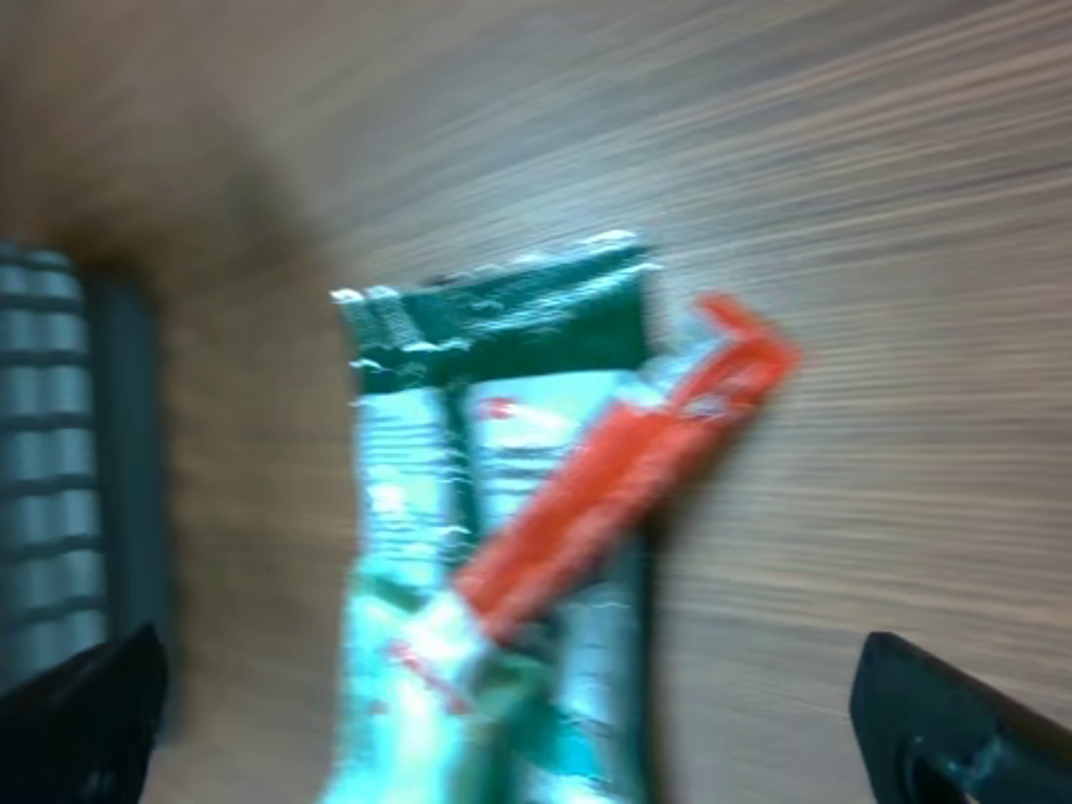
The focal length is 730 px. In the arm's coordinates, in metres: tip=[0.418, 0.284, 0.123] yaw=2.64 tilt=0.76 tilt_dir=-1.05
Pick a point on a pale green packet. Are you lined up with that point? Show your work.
Pale green packet: at (499, 349)
Going straight down, the gripper lands at: (817, 508)
Offset right in the image ≈ -0.109 m
Offset up in the image ≈ 0.044 m
Image right, in the arm's axes = (cos(yaw), sin(yaw)) = (cos(2.64), sin(2.64)) = (-0.877, 0.481)
Image up, in the arm's axes = (-sin(yaw), cos(yaw)) = (-0.481, -0.877)
Move = offset right · image right + offset up · image up = -0.109 · (-0.877, 0.481) + 0.044 · (-0.481, -0.877) = (0.074, -0.091) m
Target = tip + move = (0.418, 0.284) + (0.074, -0.091) = (0.492, 0.193) m
Distance to move = √(0.074² + (-0.091)²) = 0.117 m
Lined up (within 0.02 m)? 0.117 ≥ 0.02, so no
